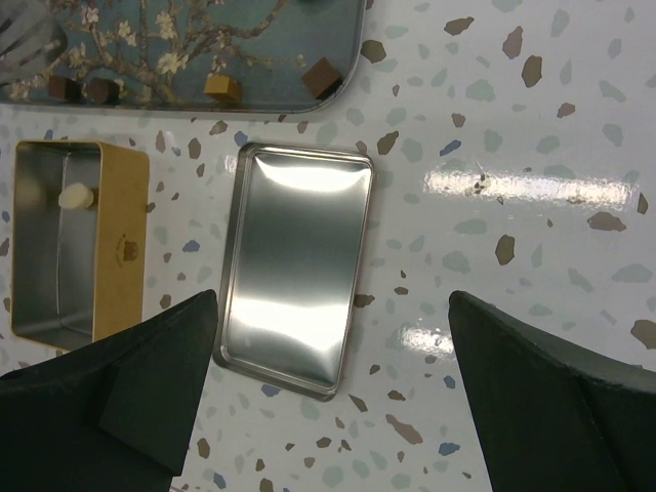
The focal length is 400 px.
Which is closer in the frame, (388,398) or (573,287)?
(573,287)

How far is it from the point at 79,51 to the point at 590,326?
513 millimetres

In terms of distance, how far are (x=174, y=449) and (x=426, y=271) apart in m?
0.218

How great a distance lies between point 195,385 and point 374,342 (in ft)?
0.657

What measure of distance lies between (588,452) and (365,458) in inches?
11.00

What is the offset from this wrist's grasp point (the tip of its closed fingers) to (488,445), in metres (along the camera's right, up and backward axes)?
(0.044, -0.036, 0.038)

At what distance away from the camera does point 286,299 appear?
0.333 m

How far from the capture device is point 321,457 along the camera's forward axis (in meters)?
0.329

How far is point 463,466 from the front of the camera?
28.9cm

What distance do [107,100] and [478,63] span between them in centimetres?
33.1

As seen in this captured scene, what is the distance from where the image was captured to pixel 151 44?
368mm

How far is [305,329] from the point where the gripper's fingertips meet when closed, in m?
0.185

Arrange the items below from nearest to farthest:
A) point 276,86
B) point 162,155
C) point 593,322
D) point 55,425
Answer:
point 55,425, point 593,322, point 276,86, point 162,155

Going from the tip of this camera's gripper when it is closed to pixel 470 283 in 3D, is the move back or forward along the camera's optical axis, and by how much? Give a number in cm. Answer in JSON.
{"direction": "forward", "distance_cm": 13.3}

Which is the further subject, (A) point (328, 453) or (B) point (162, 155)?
(B) point (162, 155)

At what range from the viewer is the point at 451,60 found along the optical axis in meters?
0.281

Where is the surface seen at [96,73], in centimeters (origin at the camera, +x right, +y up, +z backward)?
(-23.7, 17.7, -39.5)

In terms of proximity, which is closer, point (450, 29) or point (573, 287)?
point (573, 287)

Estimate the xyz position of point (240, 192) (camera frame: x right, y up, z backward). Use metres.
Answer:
(-0.082, 0.051, -0.344)

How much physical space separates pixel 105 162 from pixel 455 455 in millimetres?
363

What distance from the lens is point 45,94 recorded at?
16.69 inches

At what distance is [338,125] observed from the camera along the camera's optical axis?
0.313 meters

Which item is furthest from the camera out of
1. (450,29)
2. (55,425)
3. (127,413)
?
(450,29)

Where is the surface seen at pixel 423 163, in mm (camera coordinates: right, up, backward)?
(63, 64, -291)

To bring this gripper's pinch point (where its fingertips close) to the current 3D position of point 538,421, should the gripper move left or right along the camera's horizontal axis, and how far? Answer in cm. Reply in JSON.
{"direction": "right", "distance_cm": 4.4}

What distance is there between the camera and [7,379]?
0.068 metres

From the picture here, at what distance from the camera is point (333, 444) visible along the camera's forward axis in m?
0.325
